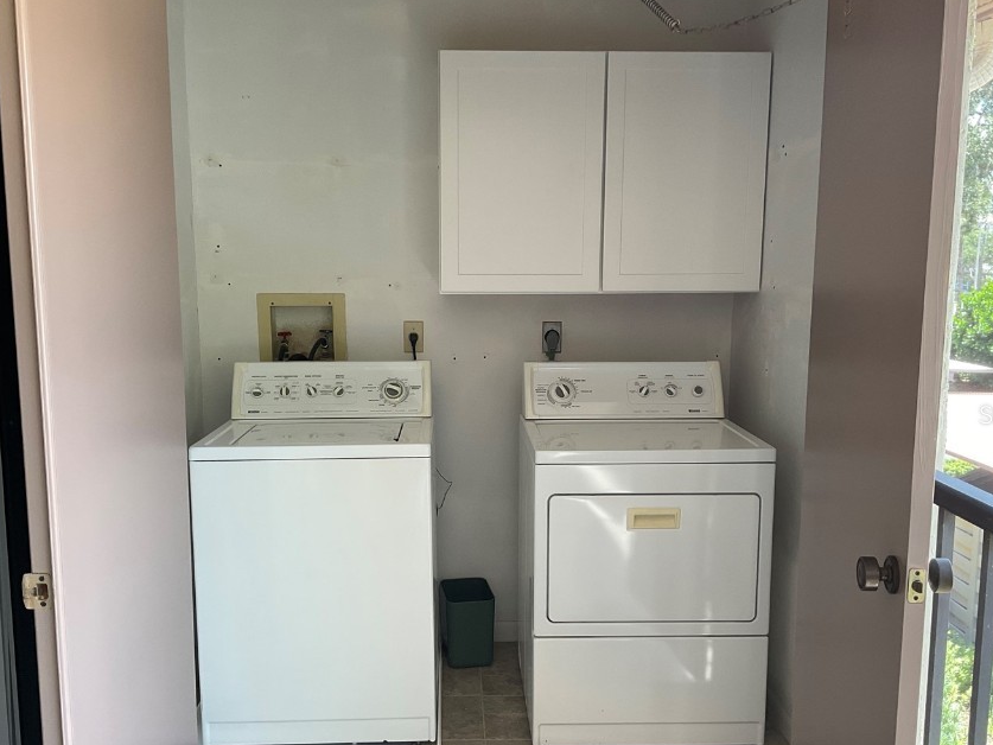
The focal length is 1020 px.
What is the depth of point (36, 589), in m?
1.623
